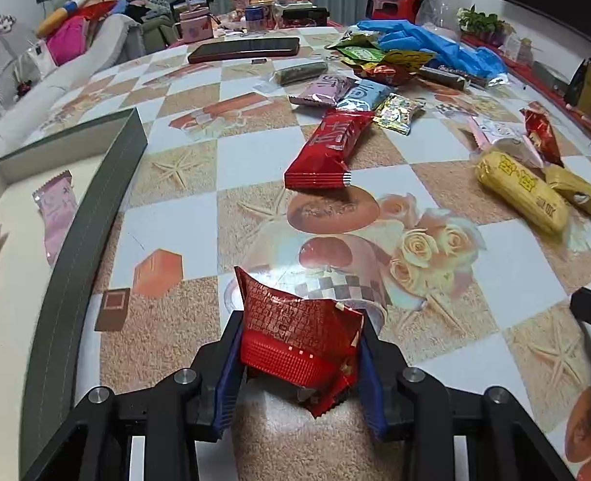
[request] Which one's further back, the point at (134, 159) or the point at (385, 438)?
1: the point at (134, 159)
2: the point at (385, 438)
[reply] 1
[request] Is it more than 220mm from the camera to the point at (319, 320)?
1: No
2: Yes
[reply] 1
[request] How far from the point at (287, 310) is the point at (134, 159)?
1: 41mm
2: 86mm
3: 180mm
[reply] 3
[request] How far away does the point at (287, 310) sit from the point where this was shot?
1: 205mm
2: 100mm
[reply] 2
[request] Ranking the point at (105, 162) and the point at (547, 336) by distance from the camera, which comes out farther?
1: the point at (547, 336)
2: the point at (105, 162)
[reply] 2
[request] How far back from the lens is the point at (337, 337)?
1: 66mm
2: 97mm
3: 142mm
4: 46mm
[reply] 2
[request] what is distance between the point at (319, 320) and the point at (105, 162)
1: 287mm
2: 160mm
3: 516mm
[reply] 2
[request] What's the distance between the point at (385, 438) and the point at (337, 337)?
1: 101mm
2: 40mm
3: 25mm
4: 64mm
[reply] 2
